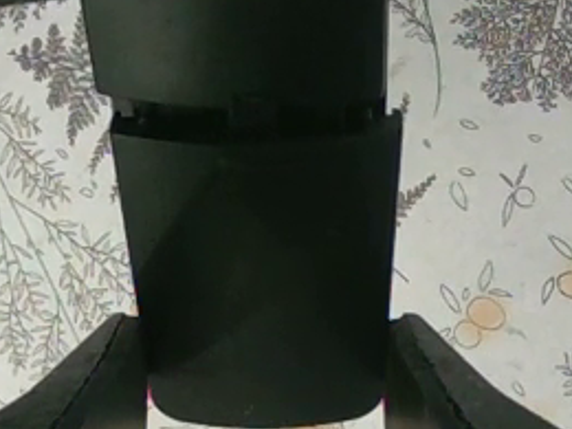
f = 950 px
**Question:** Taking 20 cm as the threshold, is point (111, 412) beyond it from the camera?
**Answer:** No.

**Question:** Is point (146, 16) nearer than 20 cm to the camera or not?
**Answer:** Yes.

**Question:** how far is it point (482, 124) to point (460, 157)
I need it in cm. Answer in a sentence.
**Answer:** It comes to 1.3 cm.

